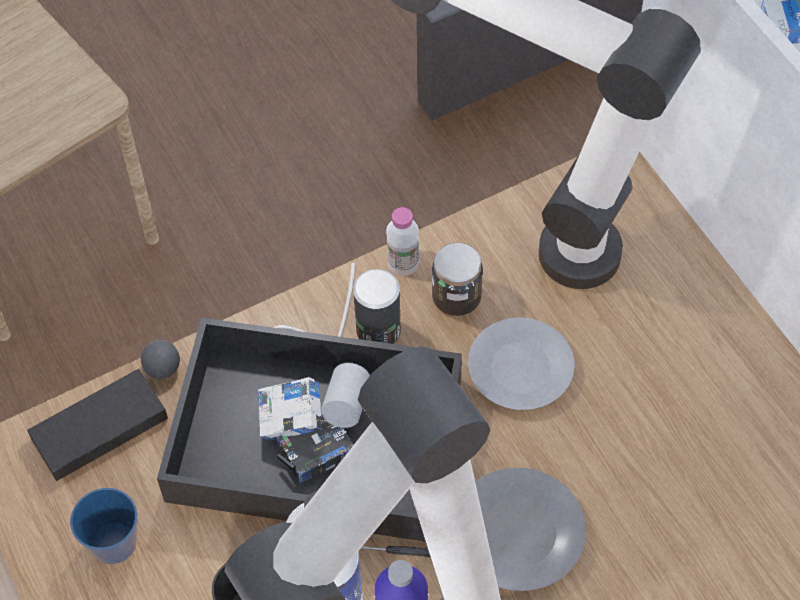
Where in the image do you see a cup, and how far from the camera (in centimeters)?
[106,524], 221.5 centimeters

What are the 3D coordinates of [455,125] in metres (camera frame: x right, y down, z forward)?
(0.127, -0.398, 3.652)

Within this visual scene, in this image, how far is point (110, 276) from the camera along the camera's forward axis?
3.448m

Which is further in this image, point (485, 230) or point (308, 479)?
point (485, 230)

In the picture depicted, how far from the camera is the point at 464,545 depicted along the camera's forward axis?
65.24 inches

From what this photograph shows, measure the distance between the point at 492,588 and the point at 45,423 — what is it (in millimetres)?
765

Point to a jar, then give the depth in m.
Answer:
(457, 279), 2.310 m

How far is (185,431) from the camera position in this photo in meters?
2.264

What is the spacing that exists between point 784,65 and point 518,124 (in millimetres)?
1623

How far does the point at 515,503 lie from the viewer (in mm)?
2223

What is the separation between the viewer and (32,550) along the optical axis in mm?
2201

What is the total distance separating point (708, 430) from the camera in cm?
228.3

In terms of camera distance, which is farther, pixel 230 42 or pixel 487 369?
pixel 230 42

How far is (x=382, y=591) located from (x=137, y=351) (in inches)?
57.74

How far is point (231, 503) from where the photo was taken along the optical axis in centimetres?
220.0

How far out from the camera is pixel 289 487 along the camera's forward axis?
7.356 feet

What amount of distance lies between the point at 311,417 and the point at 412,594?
333 mm

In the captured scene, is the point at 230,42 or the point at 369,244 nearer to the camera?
the point at 369,244

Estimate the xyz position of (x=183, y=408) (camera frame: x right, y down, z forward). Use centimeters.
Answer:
(-30.2, 15.1, 223.2)
